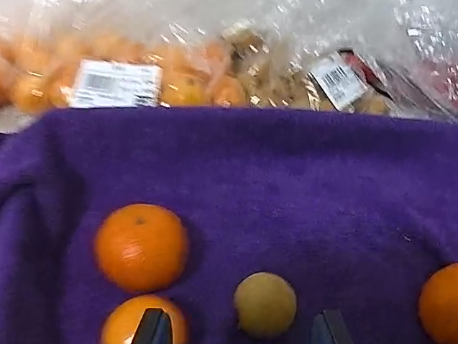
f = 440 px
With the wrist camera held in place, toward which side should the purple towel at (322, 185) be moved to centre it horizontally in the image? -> Left
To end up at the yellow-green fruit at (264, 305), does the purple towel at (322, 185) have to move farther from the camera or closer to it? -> Closer
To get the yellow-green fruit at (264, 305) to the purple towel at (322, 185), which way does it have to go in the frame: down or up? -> Up
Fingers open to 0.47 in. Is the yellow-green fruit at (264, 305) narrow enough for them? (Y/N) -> N
